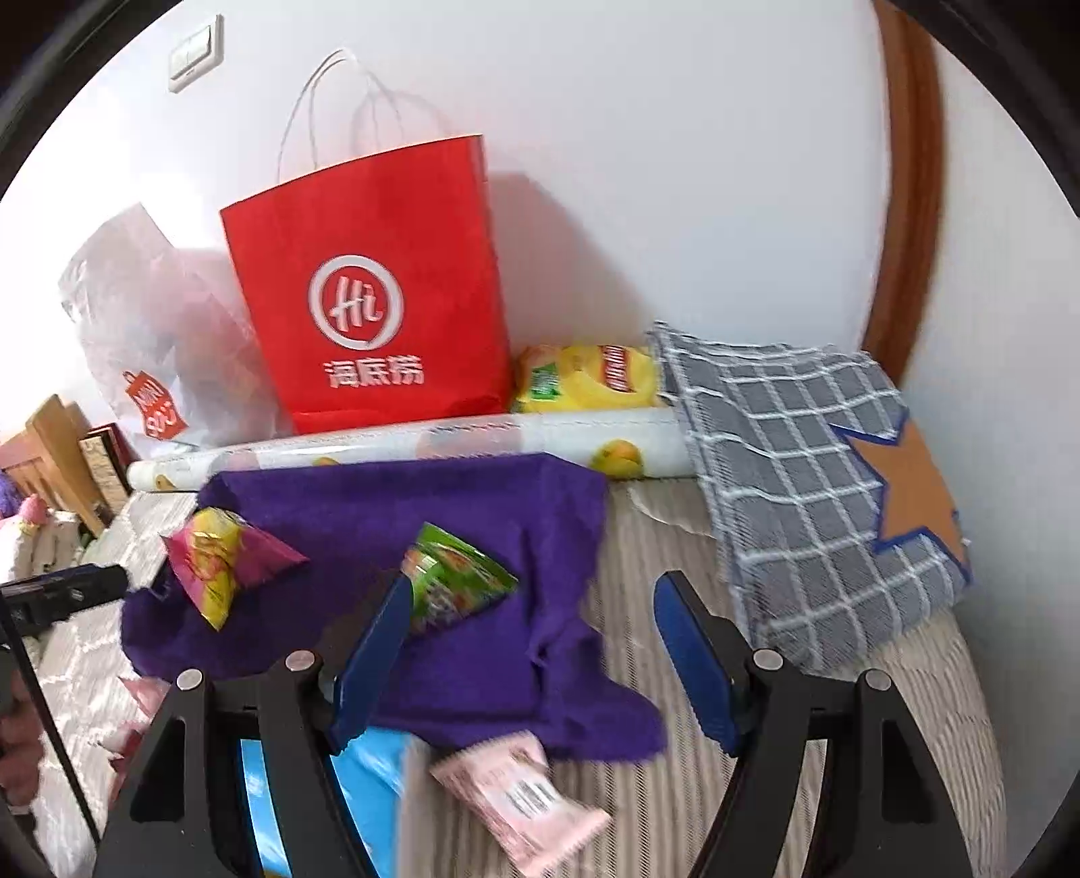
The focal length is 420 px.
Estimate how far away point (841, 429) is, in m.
0.301
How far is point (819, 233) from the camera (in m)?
0.325
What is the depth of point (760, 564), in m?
0.215
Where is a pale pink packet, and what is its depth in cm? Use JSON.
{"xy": [500, 779], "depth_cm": 15.4}
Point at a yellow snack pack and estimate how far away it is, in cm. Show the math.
Position in the image: (579, 376)
Edge pixels: (519, 378), (657, 378)
Size in the image = 657 - 519 = 138 px
Real size ~ 13.7 cm
Depth = focal length * real size / size in the image = 420 * 13.7 / 138 = 41.7 cm
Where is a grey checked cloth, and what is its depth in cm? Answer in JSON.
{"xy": [793, 501], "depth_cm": 25.7}
